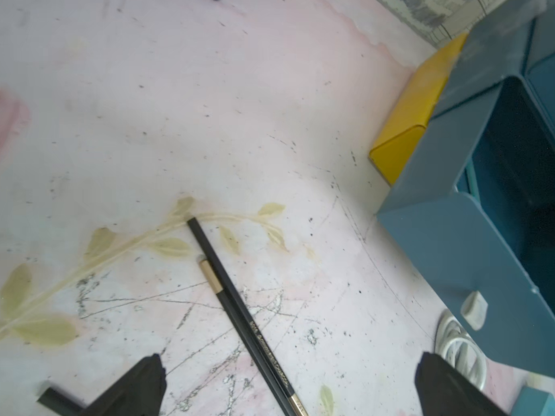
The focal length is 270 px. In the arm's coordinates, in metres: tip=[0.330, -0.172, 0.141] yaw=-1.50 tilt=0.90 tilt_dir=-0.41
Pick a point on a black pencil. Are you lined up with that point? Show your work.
Black pencil: pixel (246, 325)
Where the gripper would land if lowered straight down: (205, 339)
Gap right in the picture ≈ 0.029 m
Gap up in the picture ≈ 0.007 m
Picture right, in the arm's axes = (cos(yaw), sin(yaw)) = (cos(-1.50), sin(-1.50)) = (0.071, -0.997)
Picture up, in the arm's axes = (-sin(yaw), cos(yaw)) = (0.997, 0.071)
Move = gap right × picture right + gap up × picture up = 0.029 × (0.071, -0.997) + 0.007 × (0.997, 0.071) = (0.009, -0.028) m
New position = tip + move = (0.330, -0.172) + (0.009, -0.028) = (0.339, -0.200) m
Distance to move = √(0.009² + (-0.028)²) = 0.029 m
Lined up (within 0.02 m)? 0.029 ≥ 0.02, so no
